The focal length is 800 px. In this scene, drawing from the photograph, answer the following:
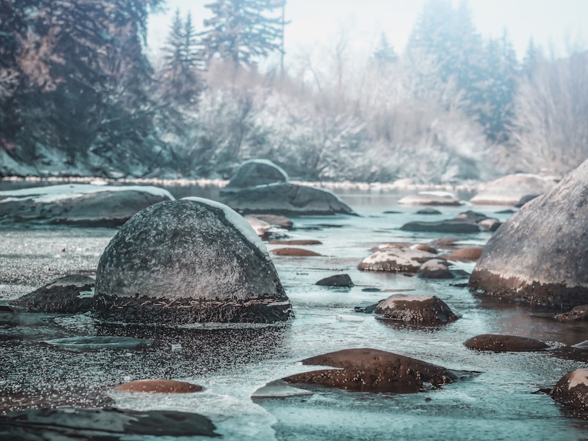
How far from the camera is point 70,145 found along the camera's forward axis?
3467cm

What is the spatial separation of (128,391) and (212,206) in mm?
2336

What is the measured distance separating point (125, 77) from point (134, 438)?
123 ft

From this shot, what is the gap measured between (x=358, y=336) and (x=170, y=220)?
150cm

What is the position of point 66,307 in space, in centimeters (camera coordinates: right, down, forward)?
(-142, 54, 500)

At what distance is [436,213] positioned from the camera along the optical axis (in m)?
18.2

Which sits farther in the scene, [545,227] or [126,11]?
[126,11]

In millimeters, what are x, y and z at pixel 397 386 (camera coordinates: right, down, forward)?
(431, 695, 3356)

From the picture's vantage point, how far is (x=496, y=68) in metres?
60.9

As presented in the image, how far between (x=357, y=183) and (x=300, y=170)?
303 centimetres

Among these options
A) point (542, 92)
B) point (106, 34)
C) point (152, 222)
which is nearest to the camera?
point (152, 222)

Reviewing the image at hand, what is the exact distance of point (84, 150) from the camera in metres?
35.1

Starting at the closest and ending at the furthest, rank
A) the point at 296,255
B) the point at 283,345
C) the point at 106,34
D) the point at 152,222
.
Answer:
the point at 283,345, the point at 152,222, the point at 296,255, the point at 106,34

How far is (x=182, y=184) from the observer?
1220 inches

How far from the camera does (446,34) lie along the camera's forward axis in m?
64.9

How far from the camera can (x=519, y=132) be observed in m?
51.4

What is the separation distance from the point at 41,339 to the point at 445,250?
647 cm

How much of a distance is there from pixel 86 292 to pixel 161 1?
121 ft

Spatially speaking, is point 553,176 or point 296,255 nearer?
point 296,255

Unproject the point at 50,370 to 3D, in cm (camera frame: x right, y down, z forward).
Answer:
(-104, 65, 343)

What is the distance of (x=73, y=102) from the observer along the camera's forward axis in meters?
35.2

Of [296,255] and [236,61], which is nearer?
[296,255]

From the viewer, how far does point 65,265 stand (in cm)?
750
